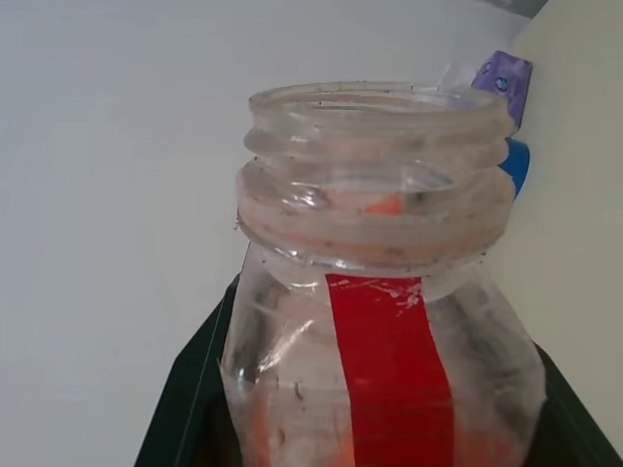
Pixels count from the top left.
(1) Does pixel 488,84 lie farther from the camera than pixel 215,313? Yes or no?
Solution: yes
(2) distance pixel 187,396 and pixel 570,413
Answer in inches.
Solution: approx 2.5 inches
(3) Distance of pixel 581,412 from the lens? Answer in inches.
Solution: 2.6 inches, roughly.
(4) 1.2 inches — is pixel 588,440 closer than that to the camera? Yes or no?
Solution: no
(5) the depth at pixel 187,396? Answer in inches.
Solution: That's 2.5 inches.
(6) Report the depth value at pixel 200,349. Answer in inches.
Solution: Estimated at 2.8 inches.
